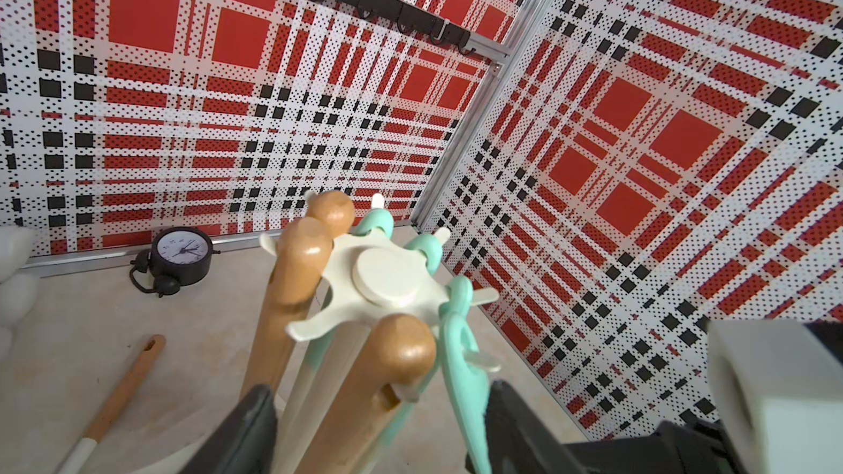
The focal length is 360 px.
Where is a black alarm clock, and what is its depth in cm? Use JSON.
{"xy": [178, 259], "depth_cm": 55.8}
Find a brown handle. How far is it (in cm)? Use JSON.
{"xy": [135, 375], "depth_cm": 43.4}
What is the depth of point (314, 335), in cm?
12.9
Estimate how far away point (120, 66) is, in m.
0.446
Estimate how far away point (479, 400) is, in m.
0.127
